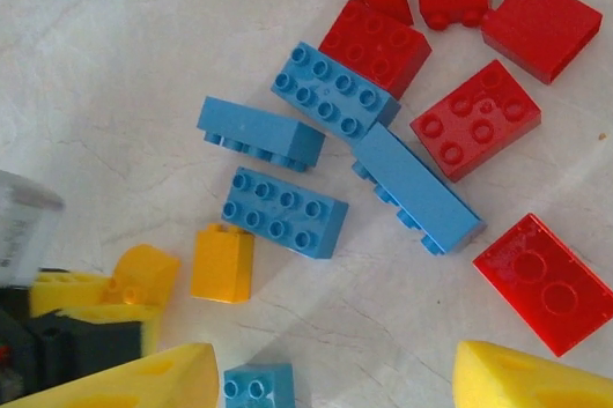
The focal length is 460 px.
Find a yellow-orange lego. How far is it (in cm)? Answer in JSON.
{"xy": [222, 259], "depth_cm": 25.4}
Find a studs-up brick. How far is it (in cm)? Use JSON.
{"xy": [489, 111], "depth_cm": 19.7}
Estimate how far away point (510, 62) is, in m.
0.21
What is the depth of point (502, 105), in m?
0.19
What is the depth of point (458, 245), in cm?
19.1
